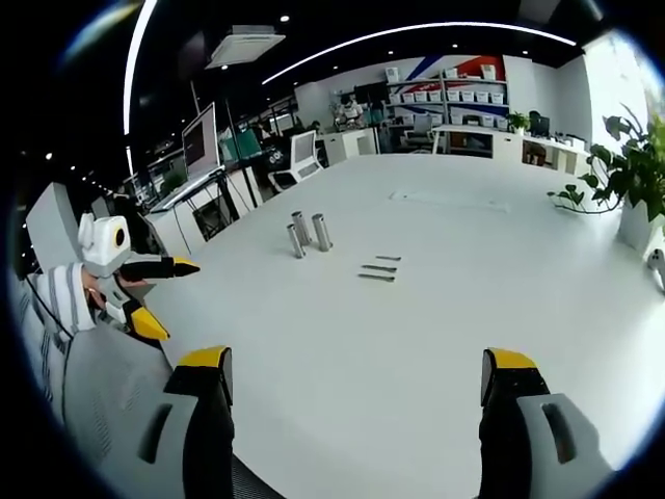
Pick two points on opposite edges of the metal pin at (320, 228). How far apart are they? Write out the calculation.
Actual span ≈ 6.7 cm
Endpoints: (317, 214), (327, 251)
Span in the image = sqrt((327 - 317)^2 + (251 - 214)^2) = 38 px
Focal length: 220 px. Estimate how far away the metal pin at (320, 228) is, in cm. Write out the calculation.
Distance from the camera = focal length * actual span / span in the image = 220 * 6.7 / 38 = 38.8 cm
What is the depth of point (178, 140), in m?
3.405
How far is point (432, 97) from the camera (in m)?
4.194
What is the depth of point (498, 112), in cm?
331.1
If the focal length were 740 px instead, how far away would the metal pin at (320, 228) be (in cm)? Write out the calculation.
Distance from the camera = focal length * actual span / span in the image = 740 * 6.7 / 38 = 130.5 cm
